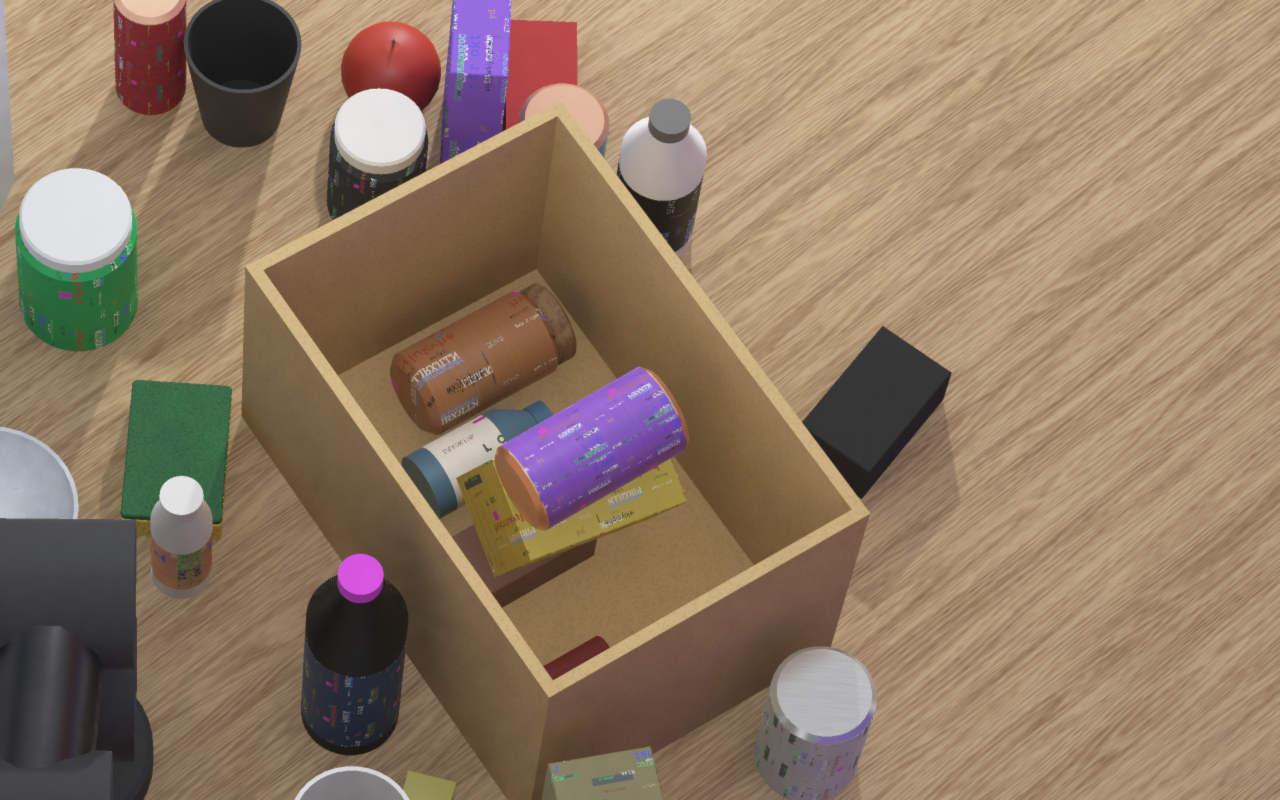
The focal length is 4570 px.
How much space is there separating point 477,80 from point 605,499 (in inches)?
12.75

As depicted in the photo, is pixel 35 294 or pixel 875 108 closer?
pixel 35 294

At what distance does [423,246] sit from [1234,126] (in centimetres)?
67.5

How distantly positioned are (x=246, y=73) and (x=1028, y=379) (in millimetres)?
632

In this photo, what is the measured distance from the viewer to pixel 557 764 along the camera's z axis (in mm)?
3025

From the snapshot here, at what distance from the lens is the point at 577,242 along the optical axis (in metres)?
3.30

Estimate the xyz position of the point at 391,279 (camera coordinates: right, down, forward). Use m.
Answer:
(-0.178, -0.086, 3.269)

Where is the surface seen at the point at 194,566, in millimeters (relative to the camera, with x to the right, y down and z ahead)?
(-313, 117, 3214)

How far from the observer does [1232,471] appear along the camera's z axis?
3.38 metres

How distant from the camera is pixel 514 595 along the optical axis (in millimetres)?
3264

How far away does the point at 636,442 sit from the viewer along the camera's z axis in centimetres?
312.2

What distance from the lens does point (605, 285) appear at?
3.29 m

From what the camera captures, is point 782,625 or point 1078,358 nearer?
point 782,625

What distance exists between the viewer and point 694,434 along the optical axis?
3281 millimetres

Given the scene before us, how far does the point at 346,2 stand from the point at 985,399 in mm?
580

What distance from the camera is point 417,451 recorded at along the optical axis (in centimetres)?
327.7

